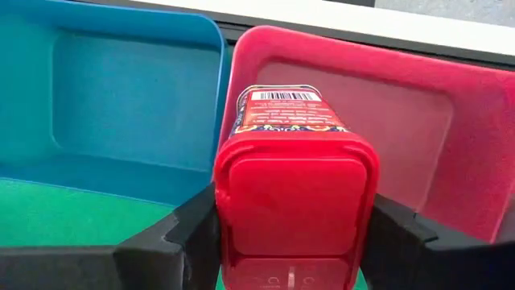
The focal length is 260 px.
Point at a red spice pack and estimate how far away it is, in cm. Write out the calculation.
Location: (294, 161)
Edge pixels: (215, 187), (376, 187)
Apparent span = 376 − 215 = 161 px
Physical span ≈ 4.6 cm
Distance = focal length × physical span ÷ apparent span = 260 × 4.6 ÷ 161 = 7.4 cm
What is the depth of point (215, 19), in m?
0.221
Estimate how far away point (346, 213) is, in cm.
7.6
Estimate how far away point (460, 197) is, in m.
0.184
